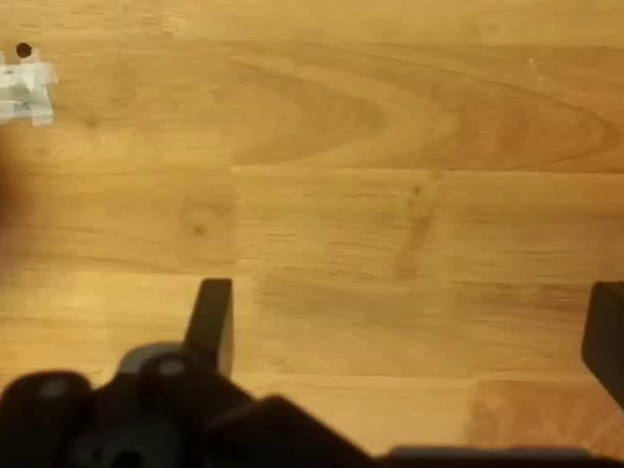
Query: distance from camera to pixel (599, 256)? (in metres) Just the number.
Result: 0.442
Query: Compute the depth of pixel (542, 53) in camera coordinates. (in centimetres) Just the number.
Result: 39.2
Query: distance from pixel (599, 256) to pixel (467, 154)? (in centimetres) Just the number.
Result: 11.5
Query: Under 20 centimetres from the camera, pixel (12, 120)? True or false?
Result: False
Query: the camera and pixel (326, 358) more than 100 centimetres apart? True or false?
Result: False
